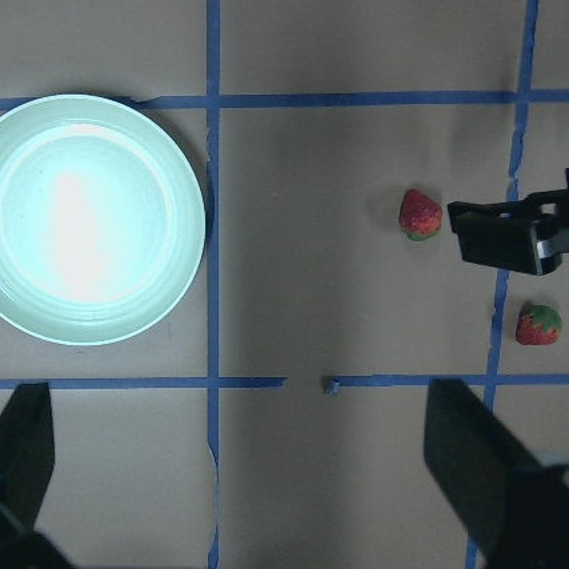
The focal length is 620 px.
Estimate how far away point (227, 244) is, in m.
0.505
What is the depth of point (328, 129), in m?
0.483
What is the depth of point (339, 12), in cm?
46.2
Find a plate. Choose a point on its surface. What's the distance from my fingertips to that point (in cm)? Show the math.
Where the fingertips would meet: at (238, 398), depth: about 15.9 cm
Plate: at (80, 221), depth: about 49.6 cm
Forward = object depth - fingertip depth = 49.6 - 15.9 = 33.7 cm
Right of the fingertips: about -10.1 cm
Down from the fingertips: about -5.9 cm
Total distance = sqrt(forward^2 + right^2 + down^2) = sqrt(33.7^2 + (-10.1)^2 + (-5.9)^2) = 35.7 cm
